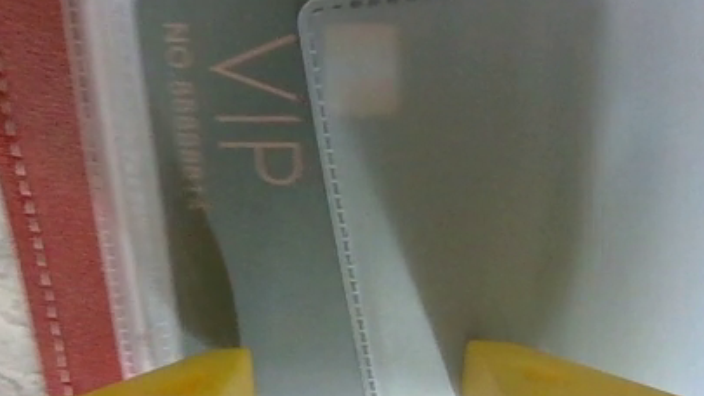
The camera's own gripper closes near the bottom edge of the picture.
Please state the horizontal and vertical adjustment that aligns the gripper's axis with the red card holder at (4, 138). A rough figure will do. Tell me briefly.
That's 52 mm left and 27 mm up.
In the wrist image, what vertical offset does the grey credit card at (230, 224) have from the end effector's pointing axis? A rough figure will do. Tell me briefly.
That's 19 mm up, gripper frame.
can u tell if the grey credit card at (230, 224) is left or right of gripper
Tell me briefly.
Left for the grey credit card at (230, 224).
How far in the gripper's pointing direction does the red card holder at (4, 138) lie beyond the fingertips? A rough figure will do. Tell me briefly.
Around 19 mm forward.
Tell me whether the jaws would still fall short of the grey credit card at (230, 224) once pushed 20 mm along their axis. (Y/N)
N.
